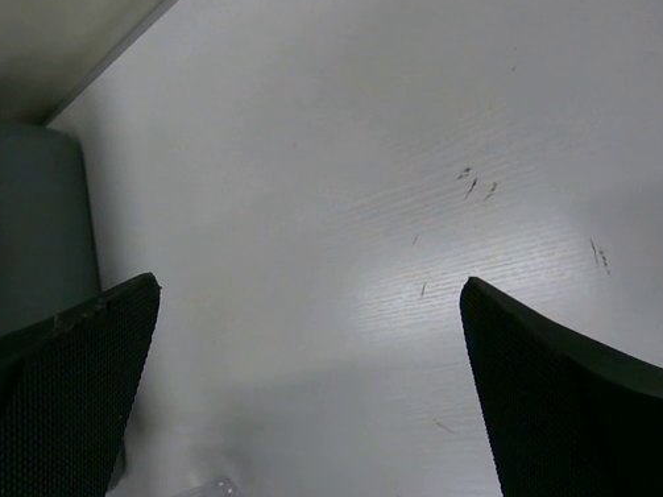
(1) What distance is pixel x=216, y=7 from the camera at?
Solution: 49.2 cm
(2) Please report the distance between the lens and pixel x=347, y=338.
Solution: 41.7 cm
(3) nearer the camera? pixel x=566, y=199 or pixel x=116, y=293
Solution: Pixel x=116, y=293
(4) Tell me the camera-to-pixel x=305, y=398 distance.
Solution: 44.8 cm
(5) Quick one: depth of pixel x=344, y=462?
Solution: 42.6 cm
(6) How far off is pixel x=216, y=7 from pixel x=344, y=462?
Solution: 43.2 cm
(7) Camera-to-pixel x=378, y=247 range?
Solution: 39.4 cm
